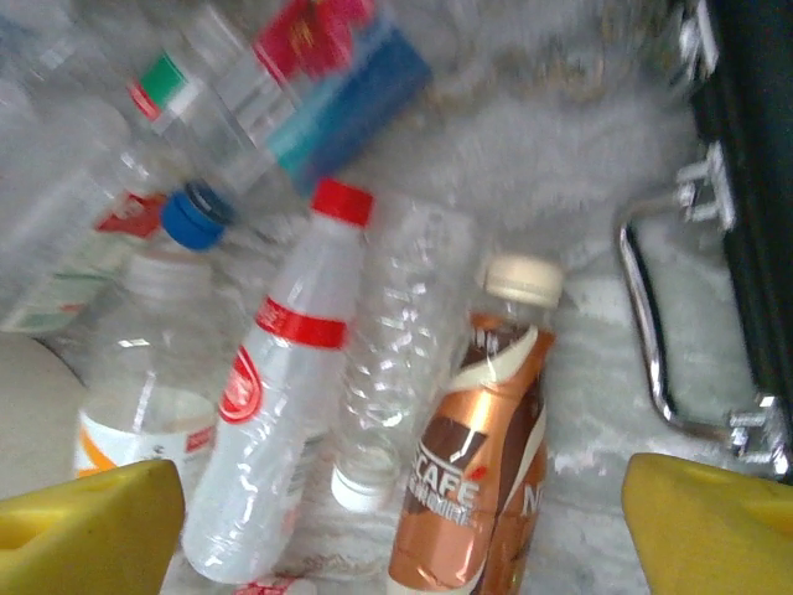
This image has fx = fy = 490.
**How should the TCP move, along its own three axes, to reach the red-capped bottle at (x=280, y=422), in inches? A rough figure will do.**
left by 2 in; down by 3 in; forward by 4 in

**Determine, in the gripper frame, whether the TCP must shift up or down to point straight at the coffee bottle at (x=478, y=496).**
down

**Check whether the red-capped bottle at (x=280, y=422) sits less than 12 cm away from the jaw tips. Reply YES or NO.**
NO

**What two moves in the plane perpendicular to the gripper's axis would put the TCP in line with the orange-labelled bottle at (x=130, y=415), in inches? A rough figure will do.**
left by 5 in; down by 3 in

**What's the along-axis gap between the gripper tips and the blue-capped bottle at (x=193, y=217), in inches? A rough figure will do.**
6 in

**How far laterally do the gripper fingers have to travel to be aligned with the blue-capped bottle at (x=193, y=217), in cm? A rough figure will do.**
left by 10 cm

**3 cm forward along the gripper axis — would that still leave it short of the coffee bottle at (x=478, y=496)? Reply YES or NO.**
YES

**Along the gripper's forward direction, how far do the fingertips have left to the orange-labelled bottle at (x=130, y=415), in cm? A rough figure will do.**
12 cm

